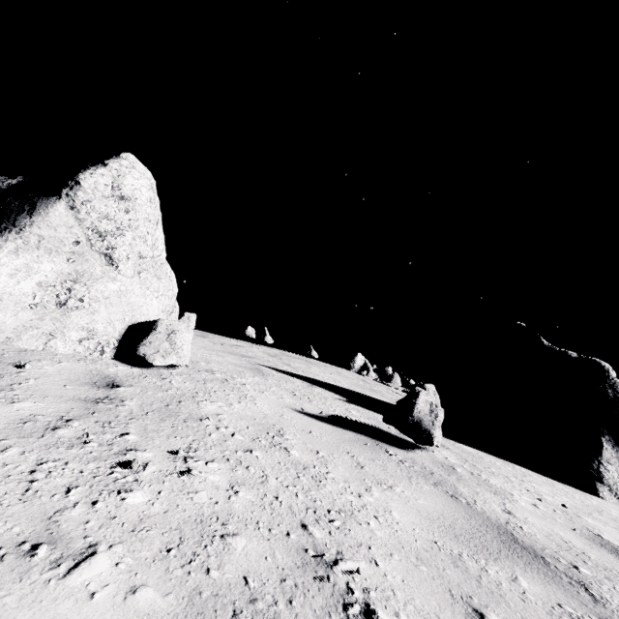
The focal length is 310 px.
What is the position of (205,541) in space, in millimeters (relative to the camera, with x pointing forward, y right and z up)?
(1181, -397, -884)

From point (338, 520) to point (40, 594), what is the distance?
1230 millimetres

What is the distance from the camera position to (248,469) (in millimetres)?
1859

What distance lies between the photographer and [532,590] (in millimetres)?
1495

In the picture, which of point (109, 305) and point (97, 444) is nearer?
point (97, 444)

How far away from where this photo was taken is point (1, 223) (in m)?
3.02

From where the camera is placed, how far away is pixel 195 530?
4.01 ft

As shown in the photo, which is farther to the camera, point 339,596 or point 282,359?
point 282,359

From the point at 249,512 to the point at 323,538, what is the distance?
0.36 m

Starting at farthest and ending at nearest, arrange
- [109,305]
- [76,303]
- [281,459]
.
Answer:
[109,305] > [76,303] > [281,459]

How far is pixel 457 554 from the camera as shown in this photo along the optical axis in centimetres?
162

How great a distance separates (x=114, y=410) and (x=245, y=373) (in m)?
2.90

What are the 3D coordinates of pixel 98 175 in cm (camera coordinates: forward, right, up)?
(332, -227, 144)

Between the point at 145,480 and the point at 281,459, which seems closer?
the point at 145,480

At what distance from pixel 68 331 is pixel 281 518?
2.92 meters

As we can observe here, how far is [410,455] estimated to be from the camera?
10.8 ft

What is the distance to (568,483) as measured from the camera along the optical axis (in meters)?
4.78

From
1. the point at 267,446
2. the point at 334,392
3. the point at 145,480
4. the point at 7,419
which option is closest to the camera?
the point at 145,480

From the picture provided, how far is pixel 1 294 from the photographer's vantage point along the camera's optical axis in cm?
283

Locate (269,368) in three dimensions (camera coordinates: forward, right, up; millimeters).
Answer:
(6340, -822, -1218)

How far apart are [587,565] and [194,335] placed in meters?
8.70

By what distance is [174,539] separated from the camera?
1144mm

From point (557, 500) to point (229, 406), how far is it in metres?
3.73
